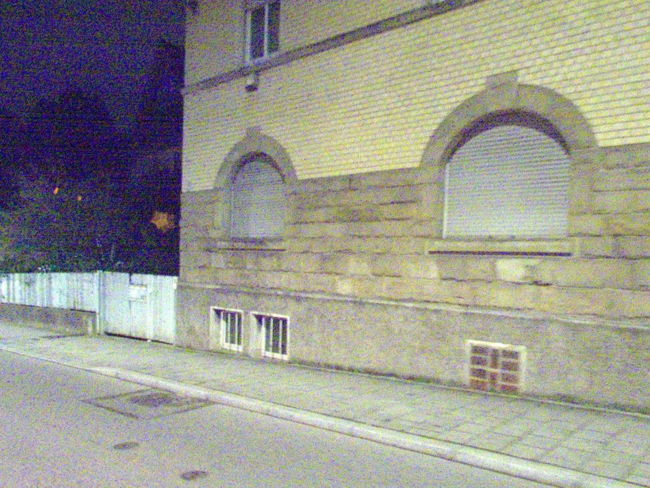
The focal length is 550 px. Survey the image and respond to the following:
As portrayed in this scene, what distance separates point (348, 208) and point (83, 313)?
29.1 ft

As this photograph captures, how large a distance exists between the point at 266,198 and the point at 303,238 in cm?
141

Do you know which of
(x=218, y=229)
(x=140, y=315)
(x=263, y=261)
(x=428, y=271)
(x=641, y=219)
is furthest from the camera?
(x=140, y=315)

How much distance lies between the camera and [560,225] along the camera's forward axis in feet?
20.5

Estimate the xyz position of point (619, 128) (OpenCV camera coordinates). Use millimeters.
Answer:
(3056, -1161, 5665)

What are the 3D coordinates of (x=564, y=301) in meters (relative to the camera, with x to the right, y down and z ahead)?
(2.64, 0.62, 5.95)

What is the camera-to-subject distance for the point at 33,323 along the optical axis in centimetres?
1622

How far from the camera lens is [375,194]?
25.7 feet

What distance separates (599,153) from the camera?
5.76m

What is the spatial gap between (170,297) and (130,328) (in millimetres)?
1748

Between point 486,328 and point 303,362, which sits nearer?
point 486,328

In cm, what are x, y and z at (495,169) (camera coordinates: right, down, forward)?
(212, -91, 684)

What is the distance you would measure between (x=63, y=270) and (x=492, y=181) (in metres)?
13.8

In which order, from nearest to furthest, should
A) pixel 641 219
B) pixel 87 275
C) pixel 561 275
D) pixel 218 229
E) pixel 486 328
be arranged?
pixel 641 219
pixel 561 275
pixel 486 328
pixel 218 229
pixel 87 275

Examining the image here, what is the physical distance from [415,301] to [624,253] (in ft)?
8.69

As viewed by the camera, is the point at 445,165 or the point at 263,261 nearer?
the point at 445,165

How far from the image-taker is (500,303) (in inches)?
254

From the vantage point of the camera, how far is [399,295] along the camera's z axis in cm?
742

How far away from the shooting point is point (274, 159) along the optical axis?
385 inches

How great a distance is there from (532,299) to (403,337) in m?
1.85

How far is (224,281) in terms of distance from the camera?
10.2m

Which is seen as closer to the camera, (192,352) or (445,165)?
(445,165)

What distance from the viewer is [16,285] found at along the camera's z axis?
57.5 feet
